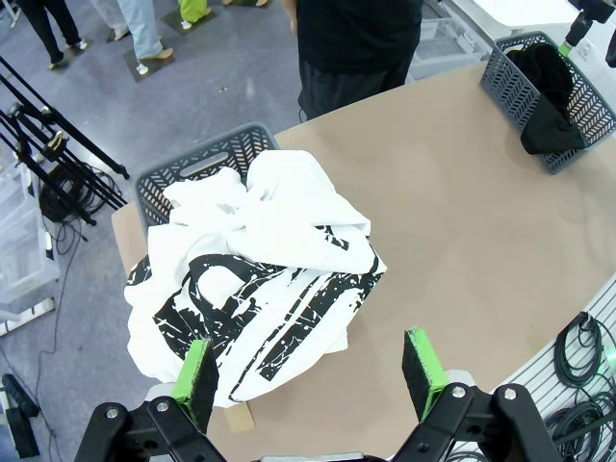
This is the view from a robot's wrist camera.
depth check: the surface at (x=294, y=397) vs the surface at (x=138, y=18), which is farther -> The surface at (x=138, y=18).
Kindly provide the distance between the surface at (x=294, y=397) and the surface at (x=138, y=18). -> 1.93 metres.
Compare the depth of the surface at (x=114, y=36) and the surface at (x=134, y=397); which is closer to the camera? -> The surface at (x=134, y=397).
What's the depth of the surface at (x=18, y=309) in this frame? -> 1.39 metres.
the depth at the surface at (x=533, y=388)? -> 0.61 metres.
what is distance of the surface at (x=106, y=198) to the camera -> 1.30 metres.
